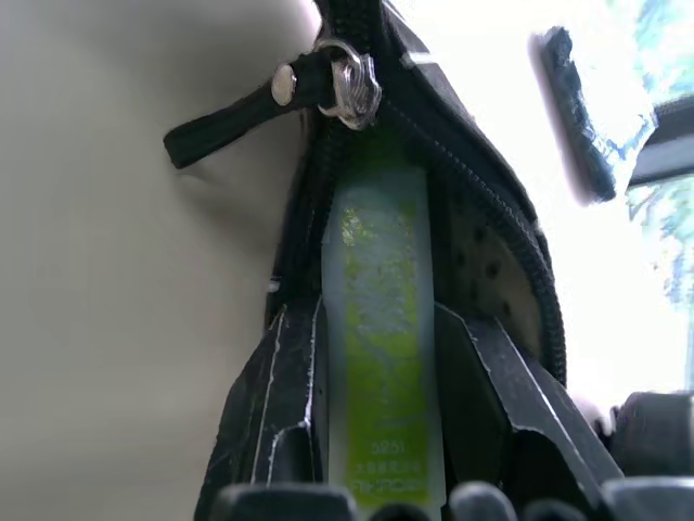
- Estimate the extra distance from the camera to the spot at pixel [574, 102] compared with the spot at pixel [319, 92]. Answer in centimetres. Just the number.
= 28.9
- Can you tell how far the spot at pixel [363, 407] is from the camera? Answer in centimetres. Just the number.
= 8.5
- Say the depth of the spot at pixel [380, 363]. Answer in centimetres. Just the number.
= 8.6
